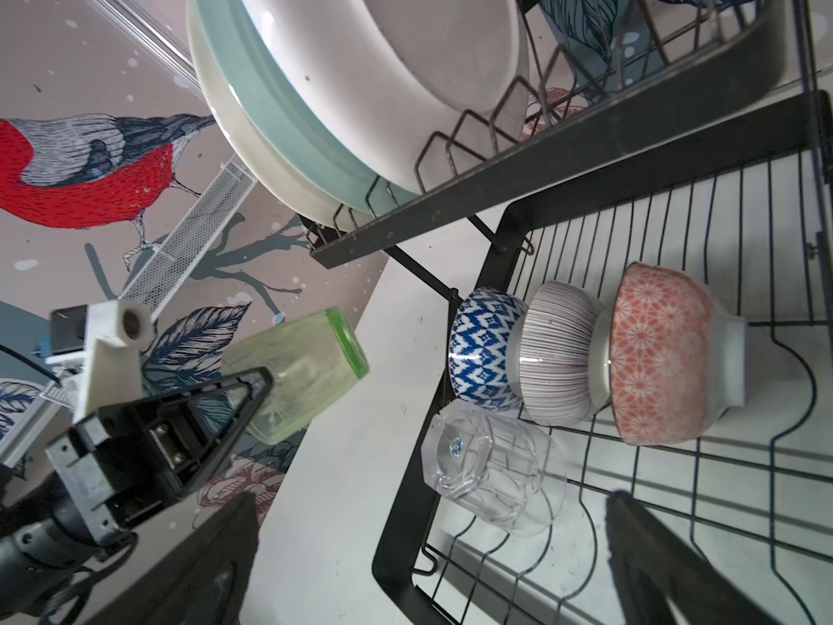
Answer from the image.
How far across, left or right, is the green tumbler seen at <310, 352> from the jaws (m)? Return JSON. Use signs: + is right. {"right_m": -0.090}
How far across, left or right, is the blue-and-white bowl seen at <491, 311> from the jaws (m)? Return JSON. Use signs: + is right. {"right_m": 0.055}
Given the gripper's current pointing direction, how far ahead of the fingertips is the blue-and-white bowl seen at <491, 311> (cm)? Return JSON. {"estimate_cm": 21.0}
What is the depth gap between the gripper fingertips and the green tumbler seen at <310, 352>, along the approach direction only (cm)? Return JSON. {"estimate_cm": 16.4}
